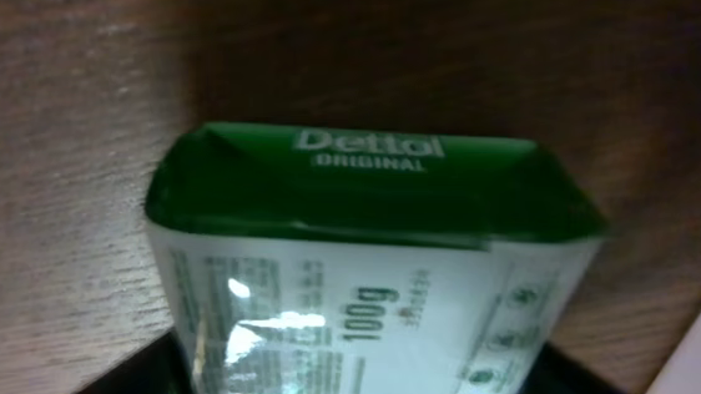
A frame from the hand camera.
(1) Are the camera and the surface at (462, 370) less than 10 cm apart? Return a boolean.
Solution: True
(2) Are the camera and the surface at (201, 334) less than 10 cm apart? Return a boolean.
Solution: True
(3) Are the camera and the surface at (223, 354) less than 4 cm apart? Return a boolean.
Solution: False
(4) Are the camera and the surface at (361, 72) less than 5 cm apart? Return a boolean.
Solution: False
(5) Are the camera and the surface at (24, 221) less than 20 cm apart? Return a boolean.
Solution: True
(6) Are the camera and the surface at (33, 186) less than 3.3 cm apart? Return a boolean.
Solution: False
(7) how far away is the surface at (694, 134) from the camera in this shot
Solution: About 6.7 cm.
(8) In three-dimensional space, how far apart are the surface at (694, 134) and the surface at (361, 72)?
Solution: About 5.7 cm.
